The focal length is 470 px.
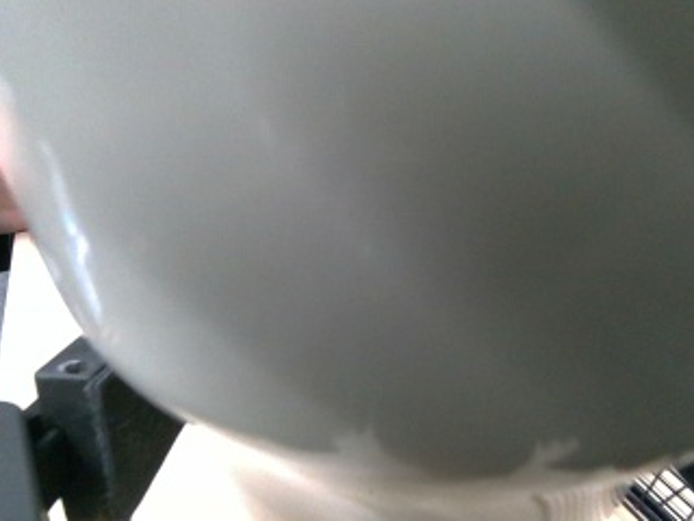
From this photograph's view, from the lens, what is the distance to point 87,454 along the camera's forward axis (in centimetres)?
6.5

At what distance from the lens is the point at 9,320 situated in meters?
0.27

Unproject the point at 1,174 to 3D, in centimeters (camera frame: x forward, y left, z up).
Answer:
(31.9, 23.2, 5.8)

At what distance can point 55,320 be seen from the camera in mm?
269

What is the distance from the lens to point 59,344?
25.3 centimetres

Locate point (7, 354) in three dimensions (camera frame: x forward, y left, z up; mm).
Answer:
(247, 177, -49)

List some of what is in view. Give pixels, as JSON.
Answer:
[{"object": "jug", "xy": [419, 218]}]

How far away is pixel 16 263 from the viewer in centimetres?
31.8

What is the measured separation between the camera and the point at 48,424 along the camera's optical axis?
0.07 m

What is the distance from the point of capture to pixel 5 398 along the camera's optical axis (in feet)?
0.73

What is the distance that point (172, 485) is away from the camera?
0.18 meters
